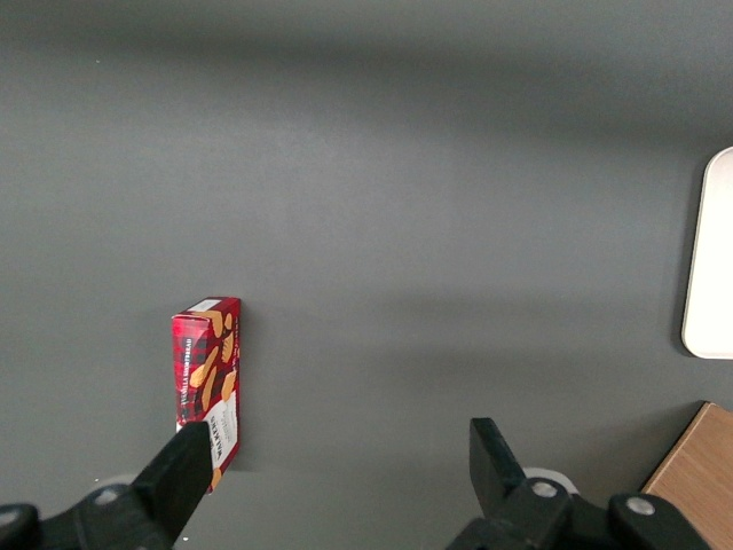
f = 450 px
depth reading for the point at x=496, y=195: 52 cm
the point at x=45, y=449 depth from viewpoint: 55 cm
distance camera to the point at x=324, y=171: 51 cm
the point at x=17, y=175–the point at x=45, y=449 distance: 34 cm
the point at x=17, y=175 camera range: 51 cm
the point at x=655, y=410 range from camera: 56 cm
